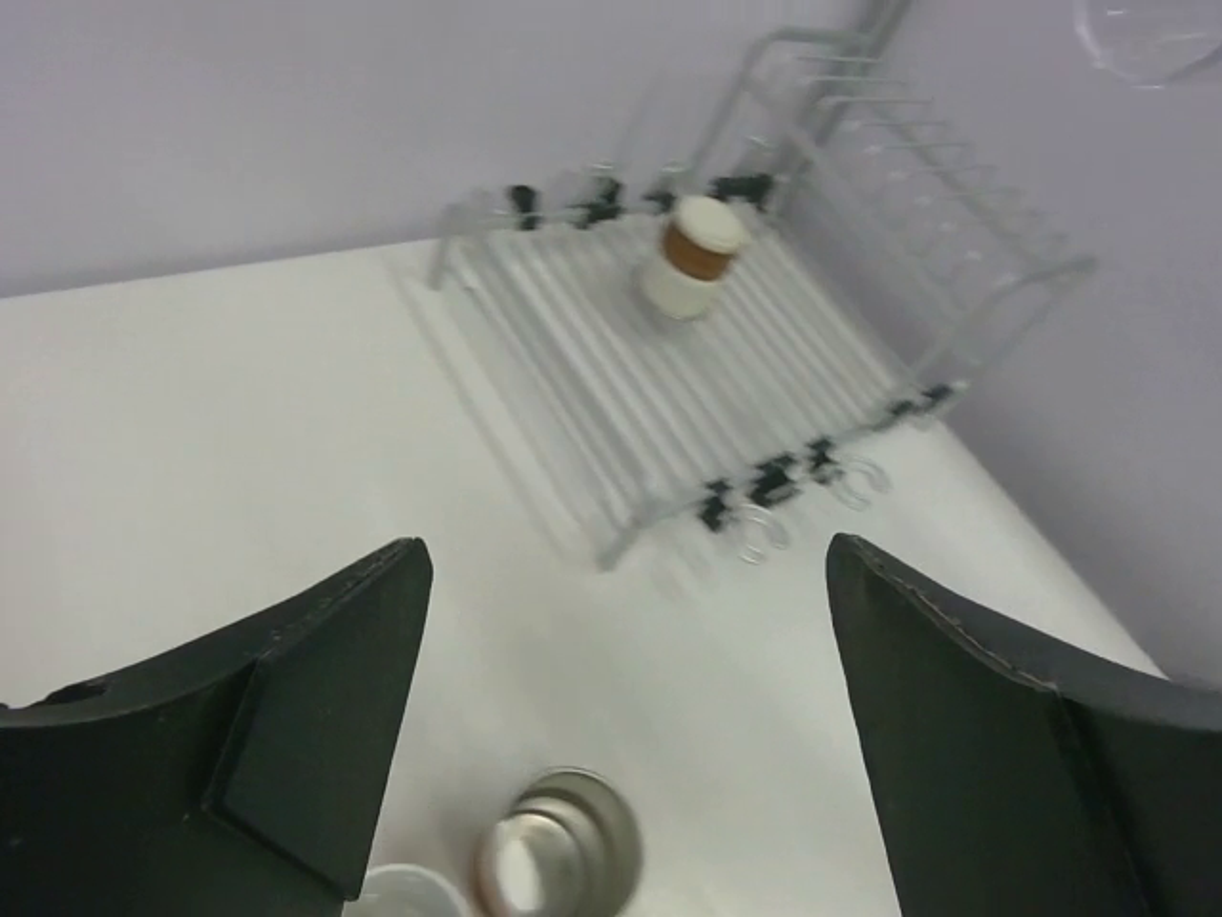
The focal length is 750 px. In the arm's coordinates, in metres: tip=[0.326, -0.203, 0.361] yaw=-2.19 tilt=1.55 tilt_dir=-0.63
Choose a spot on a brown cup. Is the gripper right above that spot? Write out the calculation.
Brown cup: pixel (556, 862)
Spot straight below the gripper: (425, 870)
Gap right in the picture ≈ 0.073 m
Gap up in the picture ≈ 0.009 m
Picture right, in the arm's axes = (cos(yaw), sin(yaw)) = (cos(-2.19), sin(-2.19)) = (-0.580, -0.814)
Picture up, in the arm's axes = (-sin(yaw), cos(yaw)) = (0.814, -0.580)
Move = gap right × picture right + gap up × picture up = 0.073 × (-0.580, -0.814) + 0.009 × (0.814, -0.580) = (-0.035, -0.065) m
New position = tip + move = (0.326, -0.203) + (-0.035, -0.065) = (0.291, -0.268) m
Distance to move = √((-0.035)² + (-0.065)²) = 0.074 m
Lined up (within 0.02 m)? 0.074 ≥ 0.02, so no
